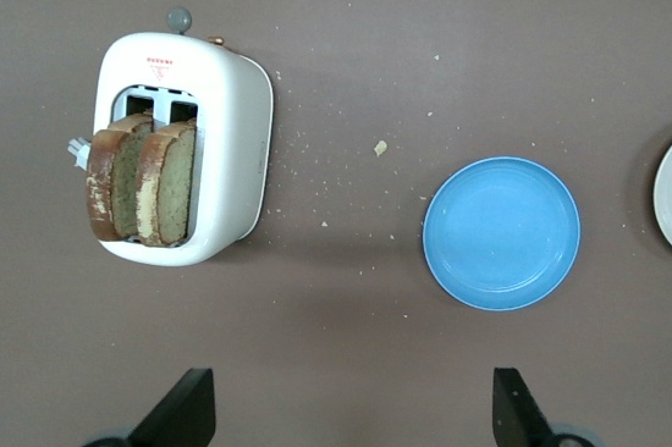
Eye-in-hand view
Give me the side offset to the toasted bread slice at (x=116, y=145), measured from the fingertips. 0.209 m left
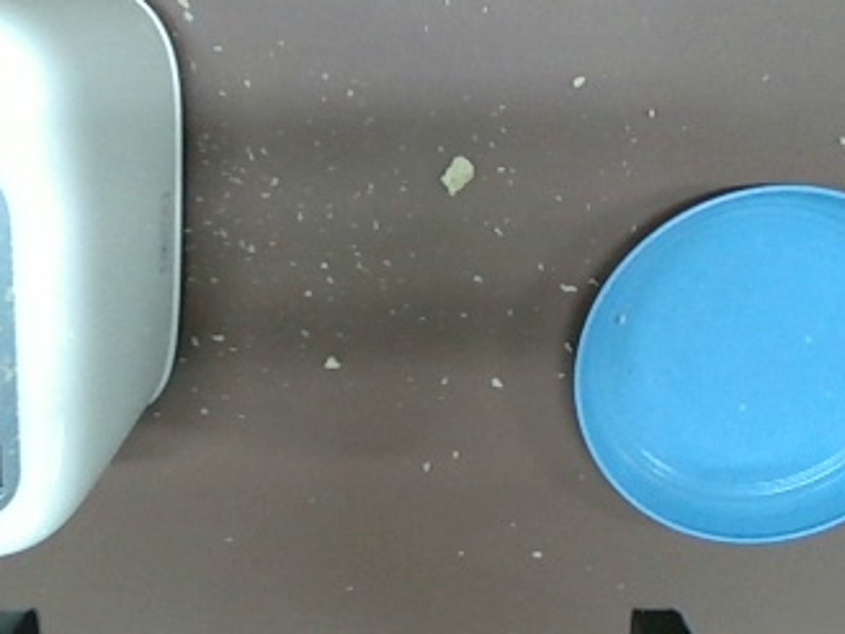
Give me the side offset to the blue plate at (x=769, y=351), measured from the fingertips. 0.204 m right
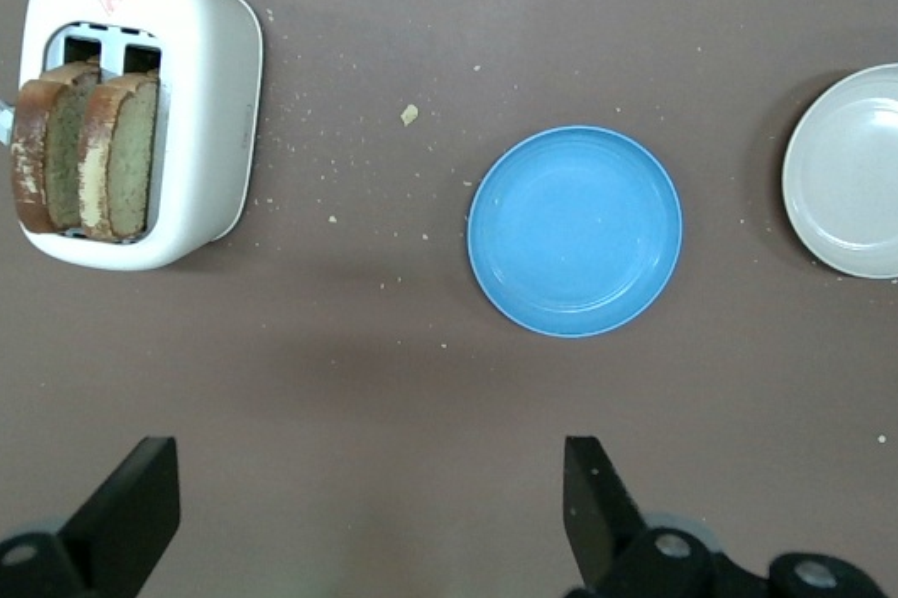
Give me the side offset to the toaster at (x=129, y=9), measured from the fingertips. 0.183 m left
